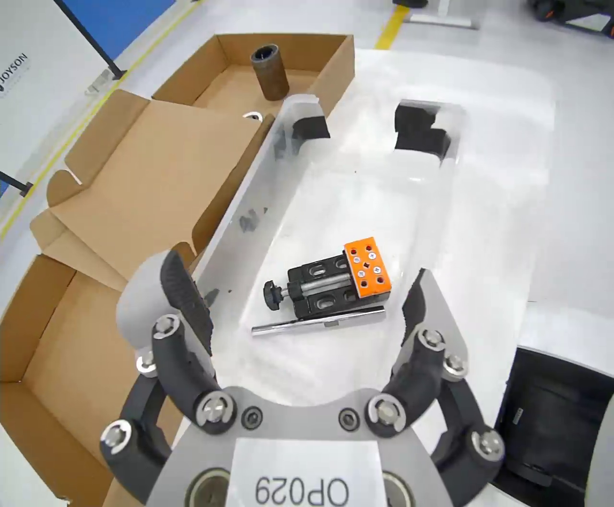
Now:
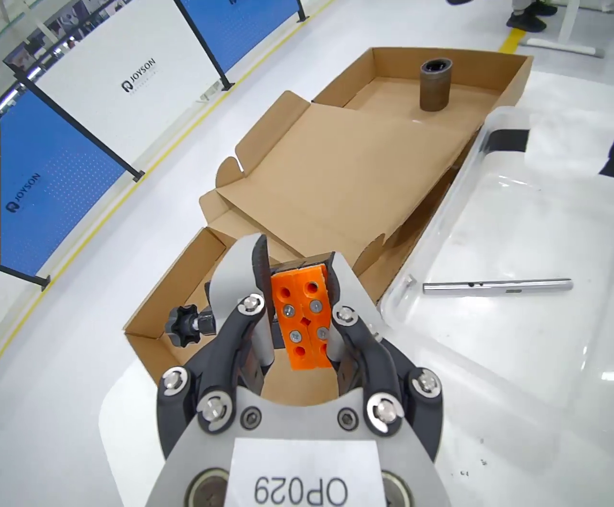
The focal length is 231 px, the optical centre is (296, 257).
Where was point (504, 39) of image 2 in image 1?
[389, 16]
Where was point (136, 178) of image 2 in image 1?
[23, 192]
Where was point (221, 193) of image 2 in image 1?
[55, 213]
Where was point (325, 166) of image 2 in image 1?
[159, 170]
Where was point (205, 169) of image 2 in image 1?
hidden
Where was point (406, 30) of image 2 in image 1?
[300, 8]
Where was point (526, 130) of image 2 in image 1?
[323, 116]
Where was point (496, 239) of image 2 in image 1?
[316, 226]
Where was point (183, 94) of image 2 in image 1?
[66, 88]
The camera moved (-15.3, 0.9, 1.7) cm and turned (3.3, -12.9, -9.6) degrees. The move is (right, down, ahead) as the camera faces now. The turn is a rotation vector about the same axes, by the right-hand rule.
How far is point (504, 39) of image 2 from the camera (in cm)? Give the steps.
Same point in image 1: (389, 16)
Lens distortion: too large to triangulate
Depth ~ 139.7 cm
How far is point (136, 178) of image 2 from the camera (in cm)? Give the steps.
Same point in image 1: (23, 192)
Lens distortion: too large to triangulate
Depth ~ 221.5 cm
